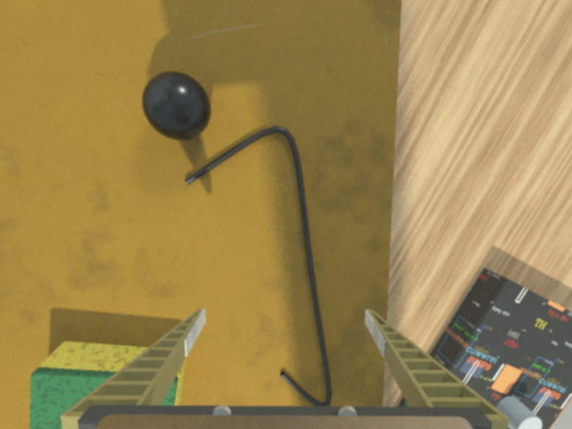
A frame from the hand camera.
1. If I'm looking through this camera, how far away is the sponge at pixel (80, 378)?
~7.0 in
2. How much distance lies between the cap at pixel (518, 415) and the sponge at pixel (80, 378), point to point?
~13.6 in
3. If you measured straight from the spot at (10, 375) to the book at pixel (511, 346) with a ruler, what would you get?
~16.2 in
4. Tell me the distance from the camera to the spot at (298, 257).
~8.6 in
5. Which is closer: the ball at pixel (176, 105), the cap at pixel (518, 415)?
the ball
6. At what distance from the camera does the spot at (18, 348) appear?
~8.0 in
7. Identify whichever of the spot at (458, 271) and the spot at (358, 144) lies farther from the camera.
the spot at (458, 271)
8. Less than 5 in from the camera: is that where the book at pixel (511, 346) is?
no
